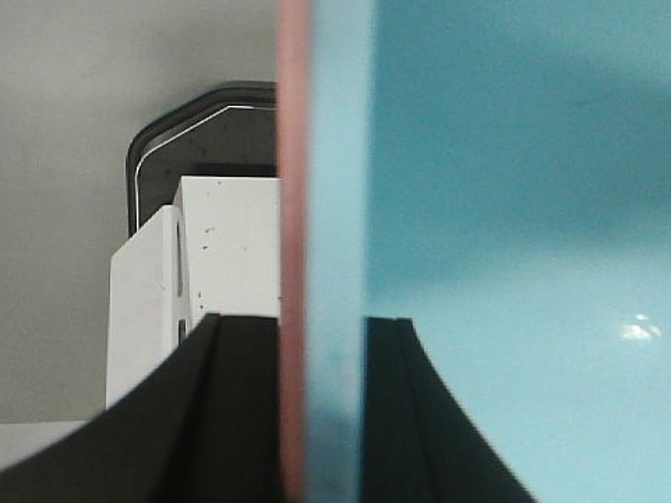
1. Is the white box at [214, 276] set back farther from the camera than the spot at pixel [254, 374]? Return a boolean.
True
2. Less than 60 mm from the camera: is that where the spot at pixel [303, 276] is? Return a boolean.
False
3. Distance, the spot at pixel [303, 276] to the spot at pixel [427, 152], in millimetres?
Around 108 mm.
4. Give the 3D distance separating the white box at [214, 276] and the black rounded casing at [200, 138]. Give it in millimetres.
Around 211 mm.
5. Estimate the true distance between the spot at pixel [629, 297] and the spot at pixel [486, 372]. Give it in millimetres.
Around 44 mm.
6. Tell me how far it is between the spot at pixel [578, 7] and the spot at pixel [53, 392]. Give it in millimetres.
Around 976 mm.
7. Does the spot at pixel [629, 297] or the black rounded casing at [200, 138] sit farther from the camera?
The black rounded casing at [200, 138].
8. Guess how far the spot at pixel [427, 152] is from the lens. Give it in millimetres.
Around 178 mm.
